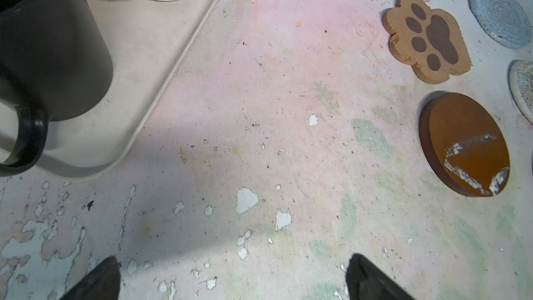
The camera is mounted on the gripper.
In the tool frame, what is the left/right and up/down move toward the tray at 153,41?
Options: 7 cm to the left, 6 cm up | 7 cm to the right, 6 cm up | 7 cm to the right, 6 cm down | 7 cm to the left, 6 cm down

7 cm to the left, 6 cm up

depth of the tray at 153,41
Options: 32 cm | 21 cm

21 cm

